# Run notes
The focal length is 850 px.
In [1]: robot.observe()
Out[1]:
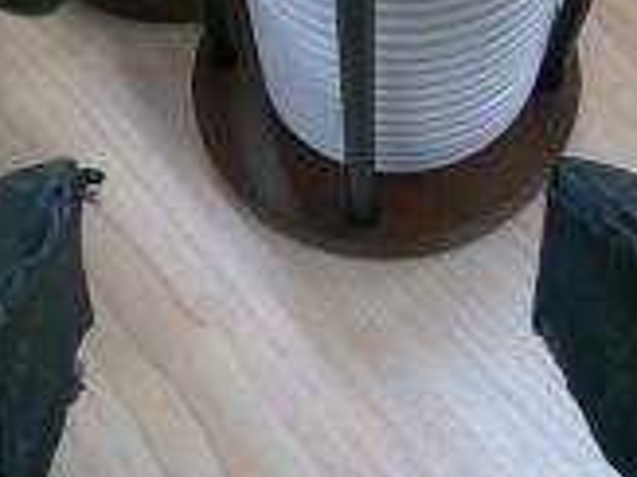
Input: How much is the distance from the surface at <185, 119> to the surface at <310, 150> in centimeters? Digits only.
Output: 4.4
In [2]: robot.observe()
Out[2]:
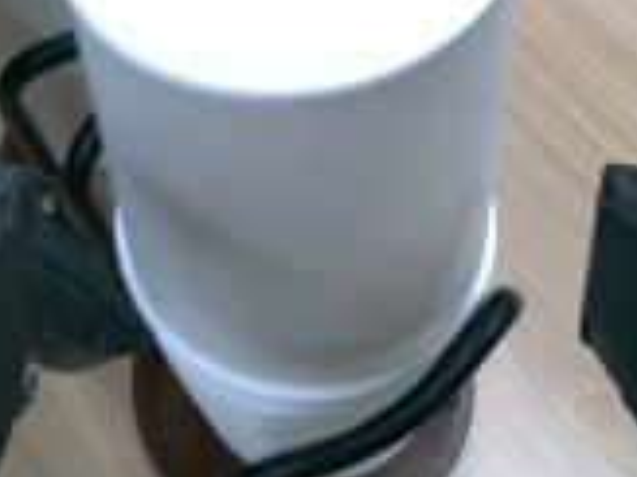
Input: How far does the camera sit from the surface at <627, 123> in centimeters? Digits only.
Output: 32.0
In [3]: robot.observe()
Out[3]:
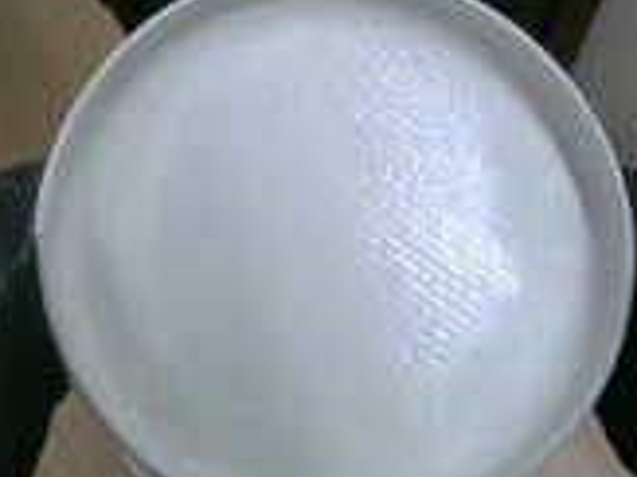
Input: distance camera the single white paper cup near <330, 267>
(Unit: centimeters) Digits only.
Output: 8.3
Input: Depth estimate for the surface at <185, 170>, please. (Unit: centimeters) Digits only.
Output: 8.4
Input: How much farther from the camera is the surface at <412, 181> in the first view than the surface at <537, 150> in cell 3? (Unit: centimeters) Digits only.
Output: 13.5
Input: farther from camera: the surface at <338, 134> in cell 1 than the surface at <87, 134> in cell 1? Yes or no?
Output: No.
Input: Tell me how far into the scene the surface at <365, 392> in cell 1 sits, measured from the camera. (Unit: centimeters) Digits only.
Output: 21.4
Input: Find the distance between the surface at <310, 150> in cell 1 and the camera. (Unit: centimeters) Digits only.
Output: 22.9
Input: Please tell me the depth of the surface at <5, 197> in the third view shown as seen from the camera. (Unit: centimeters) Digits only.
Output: 8.8
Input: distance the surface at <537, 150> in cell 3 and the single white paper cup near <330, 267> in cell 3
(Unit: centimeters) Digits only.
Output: 2.4
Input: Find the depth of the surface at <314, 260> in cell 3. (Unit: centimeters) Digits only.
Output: 8.3
